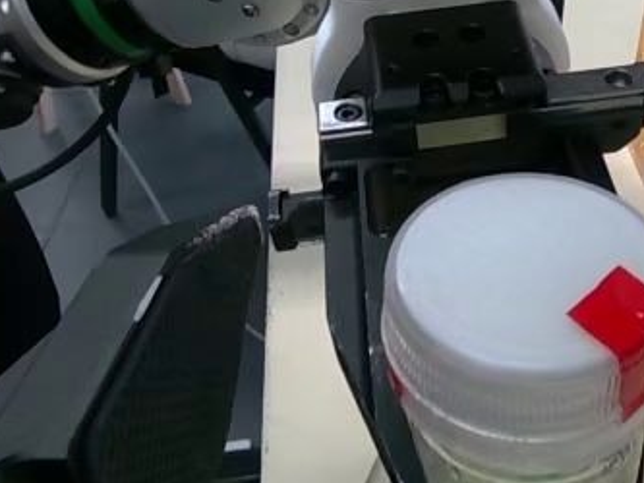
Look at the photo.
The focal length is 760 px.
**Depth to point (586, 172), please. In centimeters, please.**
It's 15.0 cm away.

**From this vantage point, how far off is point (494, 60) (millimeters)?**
Maybe 150 mm.

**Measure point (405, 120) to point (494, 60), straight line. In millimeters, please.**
They're about 23 mm apart.

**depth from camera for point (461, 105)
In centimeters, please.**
Somewhere near 14.7 cm.

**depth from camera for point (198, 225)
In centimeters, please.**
The depth is 9.0 cm.

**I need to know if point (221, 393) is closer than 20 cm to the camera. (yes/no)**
yes

